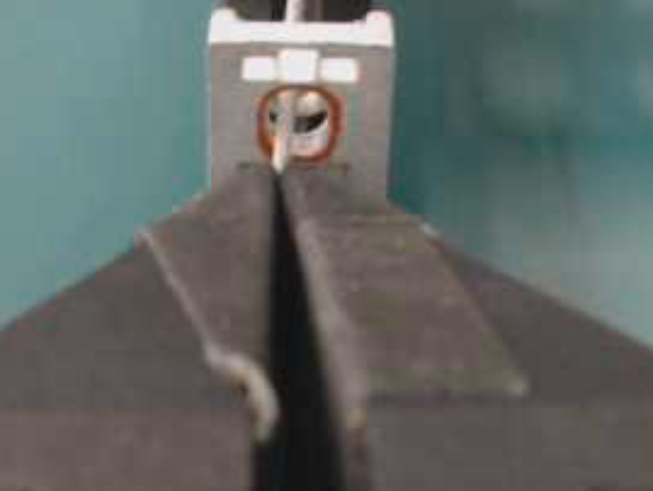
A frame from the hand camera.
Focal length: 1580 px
Question: Can you tell me which is farther away, pixel <510, 324> or pixel <620, 42>?
A. pixel <620, 42> B. pixel <510, 324>
Answer: A

Question: Can you tell me which is farther away, pixel <464, 280> or pixel <292, 59>?
A. pixel <292, 59> B. pixel <464, 280>
Answer: A

Question: Can you tell me which is farther away, pixel <338, 207> or pixel <192, 98>?
A. pixel <338, 207> B. pixel <192, 98>
Answer: B

Question: From the camera, how far is pixel <81, 363>?
A. 17.6 cm B. 9.1 cm
Answer: B

Question: How far are pixel <510, 324> and pixel <81, 363> from each other?
A. 1.0 cm B. 1.6 cm C. 2.7 cm D. 0.6 cm
Answer: C

Question: Distance from pixel <464, 280> to pixel <292, 59>?
A. 2.1 cm B. 9.8 cm C. 3.5 cm D. 5.8 cm
Answer: D

Question: If you measured straight from pixel <338, 207> to pixel <620, 42> with a ruler, what would you get?
A. 7.7 cm B. 12.9 cm
Answer: B

